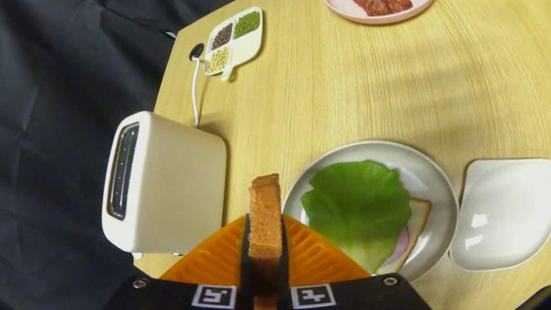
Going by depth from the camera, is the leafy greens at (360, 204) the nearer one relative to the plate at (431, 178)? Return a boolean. False
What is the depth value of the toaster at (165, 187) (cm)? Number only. 30.5
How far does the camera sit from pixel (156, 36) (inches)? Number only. 33.2
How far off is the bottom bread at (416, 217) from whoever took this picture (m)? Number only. 0.230
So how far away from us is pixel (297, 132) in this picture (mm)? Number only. 358
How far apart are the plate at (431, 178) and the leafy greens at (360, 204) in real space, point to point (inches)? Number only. 3.3
